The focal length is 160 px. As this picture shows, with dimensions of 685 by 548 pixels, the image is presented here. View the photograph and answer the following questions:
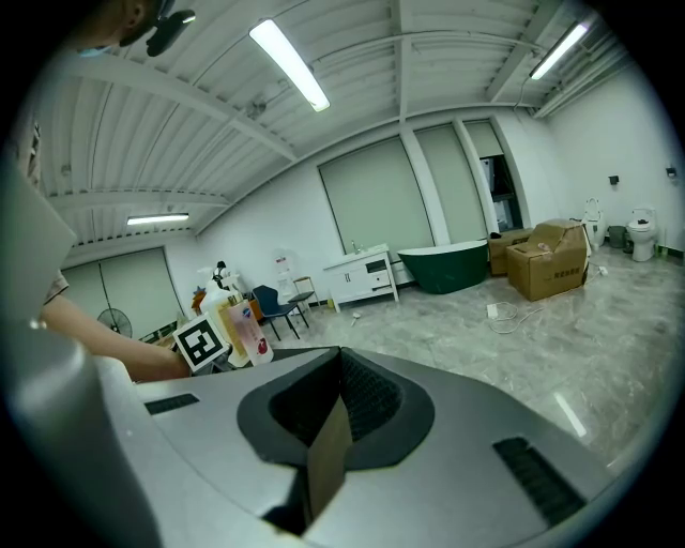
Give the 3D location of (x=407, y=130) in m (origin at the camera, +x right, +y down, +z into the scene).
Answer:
(1.115, -2.393, 2.093)

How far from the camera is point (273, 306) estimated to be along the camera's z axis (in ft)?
7.472

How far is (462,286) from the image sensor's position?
1.869m

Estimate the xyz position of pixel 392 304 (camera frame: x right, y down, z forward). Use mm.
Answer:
(733, 464, 2229)

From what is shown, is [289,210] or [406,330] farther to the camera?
[289,210]

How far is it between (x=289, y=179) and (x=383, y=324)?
9.948 feet

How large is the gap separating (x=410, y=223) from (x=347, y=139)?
6.147ft

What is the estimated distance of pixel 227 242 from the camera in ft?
11.646

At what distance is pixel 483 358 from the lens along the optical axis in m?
0.843

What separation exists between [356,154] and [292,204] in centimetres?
151.3

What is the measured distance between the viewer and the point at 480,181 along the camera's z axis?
194.7 cm

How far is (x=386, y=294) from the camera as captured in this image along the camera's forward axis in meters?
2.608

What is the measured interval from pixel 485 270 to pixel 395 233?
1.498 meters

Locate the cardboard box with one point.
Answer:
(551,258)

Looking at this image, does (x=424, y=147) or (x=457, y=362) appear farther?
(x=424, y=147)

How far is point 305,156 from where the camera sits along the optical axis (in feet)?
8.076

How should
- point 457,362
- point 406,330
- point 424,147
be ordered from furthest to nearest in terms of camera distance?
point 424,147 > point 406,330 > point 457,362

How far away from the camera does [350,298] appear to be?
2.459 metres
